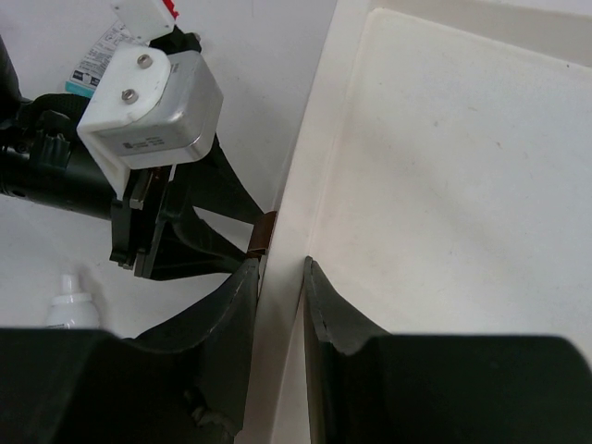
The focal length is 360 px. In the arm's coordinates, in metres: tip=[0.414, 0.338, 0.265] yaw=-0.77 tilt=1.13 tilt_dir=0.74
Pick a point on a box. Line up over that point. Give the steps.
Box: at (444, 185)
Going straight down, the gripper lands at: (280, 267)
Offset right in the image: about 0.074 m
Offset up in the image: about 0.038 m
Image right, in the arm's axes = (cos(yaw), sin(yaw)) = (cos(-0.77), sin(-0.77)) = (0.718, -0.696)
Image up, in the arm's axes = (-sin(yaw), cos(yaw)) = (0.696, 0.718)
Move = offset right * image right + offset up * image up = 0.074 * (0.718, -0.696) + 0.038 * (0.696, 0.718) = (0.080, -0.024) m
Goal = tip + move = (0.414, 0.338) + (0.080, -0.024) = (0.494, 0.314) m
Distance to move = sqrt(0.080^2 + (-0.024)^2) = 0.084 m
Lined up already (within 0.02 m)? 0.084 >= 0.02, so no
